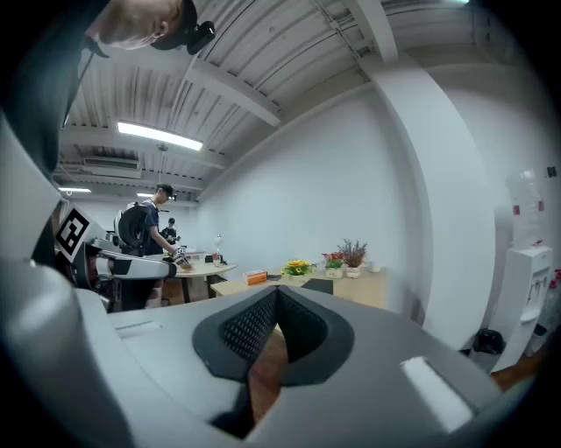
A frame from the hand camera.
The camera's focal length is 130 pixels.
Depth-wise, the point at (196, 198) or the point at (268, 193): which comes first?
point at (268, 193)
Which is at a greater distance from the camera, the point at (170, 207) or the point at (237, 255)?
point at (170, 207)
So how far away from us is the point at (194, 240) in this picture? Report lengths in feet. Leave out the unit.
13.5
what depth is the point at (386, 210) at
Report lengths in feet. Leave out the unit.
3.3
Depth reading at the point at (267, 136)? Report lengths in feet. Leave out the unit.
5.9
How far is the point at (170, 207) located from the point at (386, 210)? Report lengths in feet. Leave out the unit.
17.7
